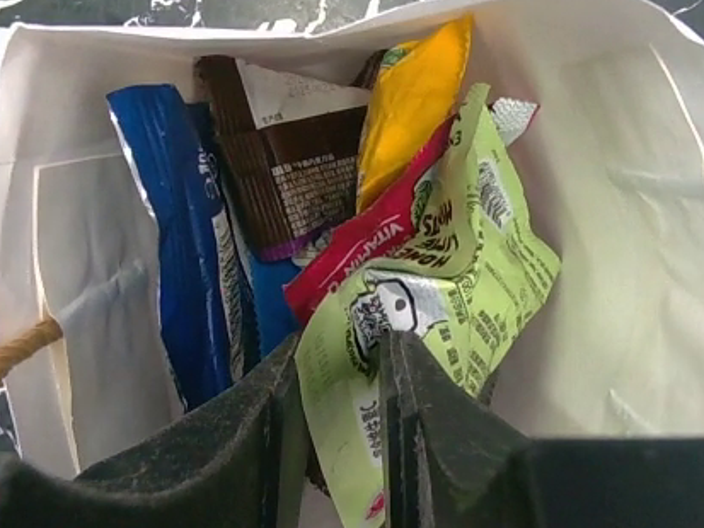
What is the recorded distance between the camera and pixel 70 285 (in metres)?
0.12

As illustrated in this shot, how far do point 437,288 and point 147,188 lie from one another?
62mm

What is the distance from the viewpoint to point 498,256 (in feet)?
0.51

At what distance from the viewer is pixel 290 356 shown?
12.6 cm

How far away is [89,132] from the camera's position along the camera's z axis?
12.4cm

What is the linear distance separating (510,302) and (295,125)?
0.298 feet

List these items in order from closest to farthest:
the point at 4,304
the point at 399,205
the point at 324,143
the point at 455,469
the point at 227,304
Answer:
1. the point at 455,469
2. the point at 4,304
3. the point at 227,304
4. the point at 399,205
5. the point at 324,143

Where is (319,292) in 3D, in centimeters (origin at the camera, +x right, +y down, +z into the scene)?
(-0.8, 0.7, 17.4)

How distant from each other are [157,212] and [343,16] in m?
0.19

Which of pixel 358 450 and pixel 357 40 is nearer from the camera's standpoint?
pixel 358 450

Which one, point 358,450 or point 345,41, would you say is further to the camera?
point 345,41

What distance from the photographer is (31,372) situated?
115mm

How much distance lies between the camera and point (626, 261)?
0.497 feet

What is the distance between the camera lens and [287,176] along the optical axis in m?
0.21

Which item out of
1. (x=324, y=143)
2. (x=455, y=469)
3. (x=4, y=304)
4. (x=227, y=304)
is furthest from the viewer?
(x=324, y=143)

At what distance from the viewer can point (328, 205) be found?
21.3cm

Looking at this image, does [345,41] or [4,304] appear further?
[345,41]

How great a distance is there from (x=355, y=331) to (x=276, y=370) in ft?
0.11

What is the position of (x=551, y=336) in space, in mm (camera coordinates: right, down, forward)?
(55, 20, 181)

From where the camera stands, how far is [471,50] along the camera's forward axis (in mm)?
179

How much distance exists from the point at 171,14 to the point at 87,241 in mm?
195

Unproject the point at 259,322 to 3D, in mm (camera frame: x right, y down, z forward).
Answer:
(-24, 15, 177)
